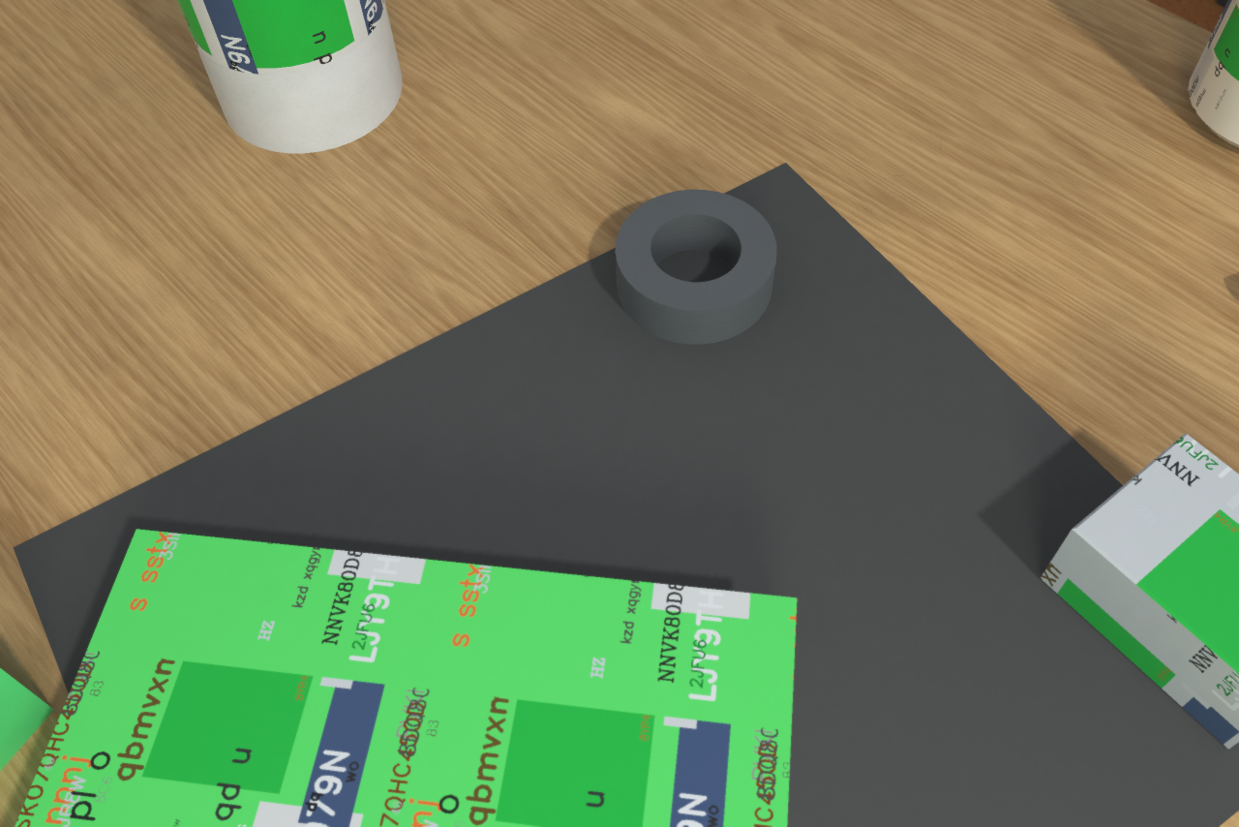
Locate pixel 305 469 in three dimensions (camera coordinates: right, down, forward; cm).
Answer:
(-10.4, 1.8, 37.6)

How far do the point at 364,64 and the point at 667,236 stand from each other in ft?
0.463

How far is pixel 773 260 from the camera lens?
0.396m

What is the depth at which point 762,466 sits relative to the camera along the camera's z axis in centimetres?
37.2

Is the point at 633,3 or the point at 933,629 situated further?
the point at 633,3

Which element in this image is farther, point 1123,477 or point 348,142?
point 348,142

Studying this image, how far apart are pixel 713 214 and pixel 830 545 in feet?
0.424

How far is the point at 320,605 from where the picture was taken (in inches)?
12.41

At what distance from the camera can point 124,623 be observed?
1.030 feet

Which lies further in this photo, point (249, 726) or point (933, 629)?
point (933, 629)

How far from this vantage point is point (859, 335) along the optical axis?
0.401m

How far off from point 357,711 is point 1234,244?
351 mm

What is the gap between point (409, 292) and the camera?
41.8 centimetres

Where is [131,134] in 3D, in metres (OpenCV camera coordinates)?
(-0.203, -0.116, 0.470)

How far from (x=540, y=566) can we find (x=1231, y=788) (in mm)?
204

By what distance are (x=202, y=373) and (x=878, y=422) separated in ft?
0.772

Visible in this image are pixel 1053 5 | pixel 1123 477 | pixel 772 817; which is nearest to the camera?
pixel 772 817

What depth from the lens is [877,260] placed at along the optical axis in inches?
16.53

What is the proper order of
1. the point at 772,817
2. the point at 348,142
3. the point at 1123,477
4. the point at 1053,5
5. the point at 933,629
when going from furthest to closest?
the point at 1053,5 → the point at 348,142 → the point at 1123,477 → the point at 933,629 → the point at 772,817

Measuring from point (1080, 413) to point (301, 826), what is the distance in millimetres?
274

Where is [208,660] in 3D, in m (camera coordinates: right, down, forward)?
(-0.111, 0.067, 0.307)

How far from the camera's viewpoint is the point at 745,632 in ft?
1.009

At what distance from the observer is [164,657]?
30.8 centimetres
